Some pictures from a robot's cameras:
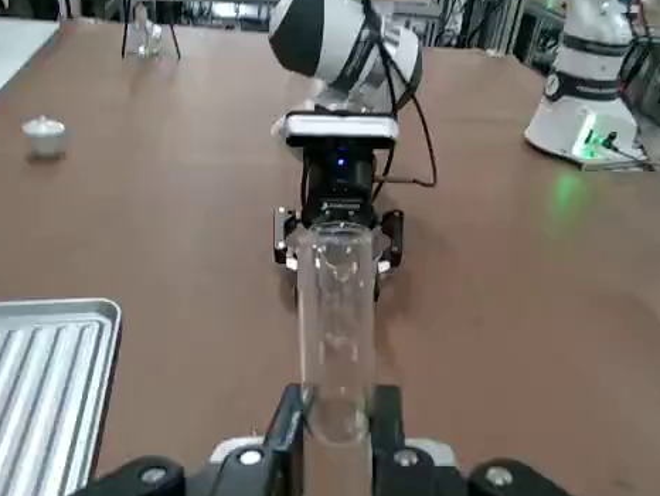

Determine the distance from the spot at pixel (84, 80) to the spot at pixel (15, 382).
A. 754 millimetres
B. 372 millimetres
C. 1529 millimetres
A.
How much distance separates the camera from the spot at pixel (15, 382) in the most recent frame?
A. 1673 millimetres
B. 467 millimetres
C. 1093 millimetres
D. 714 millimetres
B.
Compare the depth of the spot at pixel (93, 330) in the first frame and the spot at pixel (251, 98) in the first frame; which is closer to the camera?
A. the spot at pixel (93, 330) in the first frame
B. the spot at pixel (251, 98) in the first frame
A.
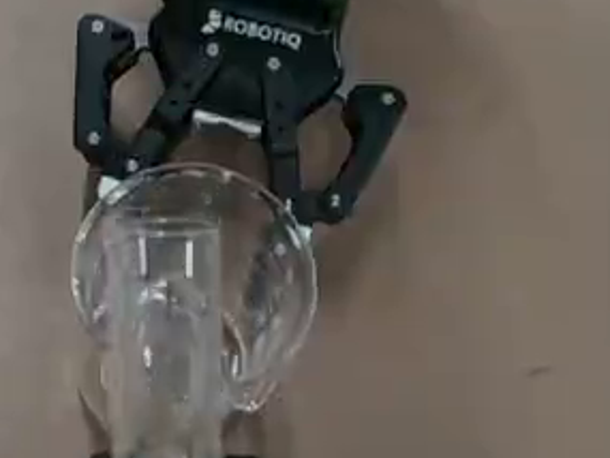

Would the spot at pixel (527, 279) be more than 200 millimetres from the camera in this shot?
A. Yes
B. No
A.
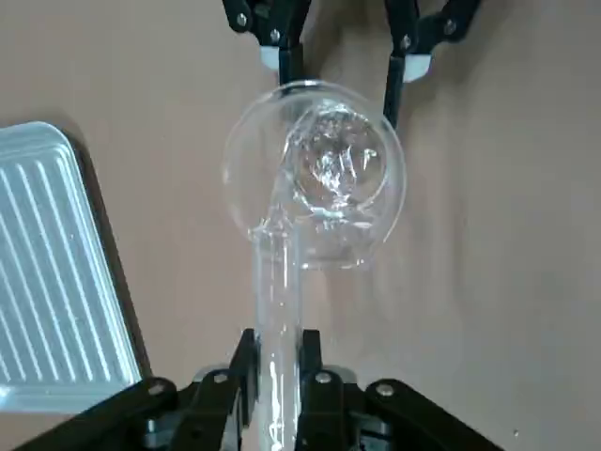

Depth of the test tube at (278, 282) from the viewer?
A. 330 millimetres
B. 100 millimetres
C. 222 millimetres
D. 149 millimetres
D.
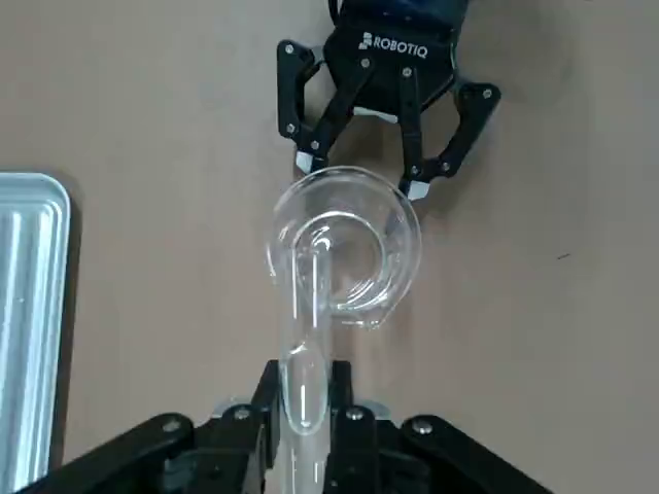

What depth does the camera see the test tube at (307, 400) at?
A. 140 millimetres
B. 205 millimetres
A.
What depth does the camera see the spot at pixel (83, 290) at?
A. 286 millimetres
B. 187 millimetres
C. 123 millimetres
A.
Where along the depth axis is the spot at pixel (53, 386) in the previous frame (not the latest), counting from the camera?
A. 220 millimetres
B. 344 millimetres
B.
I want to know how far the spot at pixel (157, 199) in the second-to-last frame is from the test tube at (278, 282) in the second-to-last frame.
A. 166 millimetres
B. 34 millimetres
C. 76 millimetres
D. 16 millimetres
A.
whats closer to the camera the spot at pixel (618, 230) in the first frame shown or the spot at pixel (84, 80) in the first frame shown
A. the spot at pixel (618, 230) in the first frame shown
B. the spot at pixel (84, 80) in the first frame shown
A.
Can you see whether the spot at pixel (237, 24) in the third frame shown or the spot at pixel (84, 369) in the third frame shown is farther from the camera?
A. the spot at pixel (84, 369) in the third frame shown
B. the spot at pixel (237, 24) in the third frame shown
A.
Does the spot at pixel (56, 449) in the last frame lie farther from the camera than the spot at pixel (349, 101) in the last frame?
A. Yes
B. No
A.
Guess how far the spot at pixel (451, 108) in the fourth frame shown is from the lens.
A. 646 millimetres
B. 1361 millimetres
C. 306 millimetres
C.
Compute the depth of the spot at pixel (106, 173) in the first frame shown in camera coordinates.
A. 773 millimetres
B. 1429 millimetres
A.
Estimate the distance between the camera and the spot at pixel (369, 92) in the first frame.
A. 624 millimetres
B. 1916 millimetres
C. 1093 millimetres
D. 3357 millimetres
A.
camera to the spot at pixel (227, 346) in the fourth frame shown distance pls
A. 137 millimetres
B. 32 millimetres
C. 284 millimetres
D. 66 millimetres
C.
